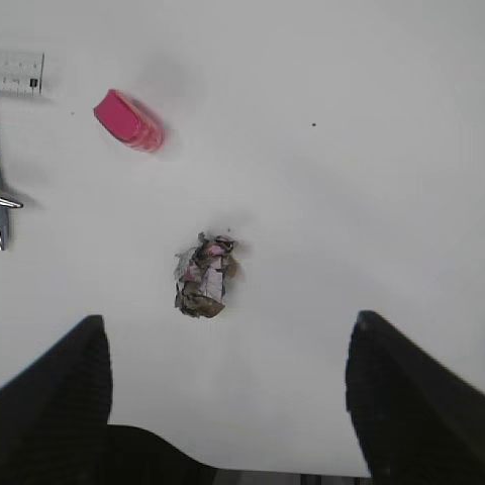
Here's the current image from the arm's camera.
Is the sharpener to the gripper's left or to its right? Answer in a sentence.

Relative to the gripper, the sharpener is on the left.

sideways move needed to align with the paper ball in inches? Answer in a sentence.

Relative to the jaws, the side-to-side position of the paper ball is 0.4 in left.

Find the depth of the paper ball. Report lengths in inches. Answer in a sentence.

Relative to the camera, the paper ball sits at a depth of 11.3 in.

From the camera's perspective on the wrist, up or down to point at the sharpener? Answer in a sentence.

The gripper, to aim squarely at the sharpener, must move in the image up.

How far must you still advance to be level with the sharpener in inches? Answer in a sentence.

The remaining forward travel before the fingers are even with the sharpener is 6.9 in.

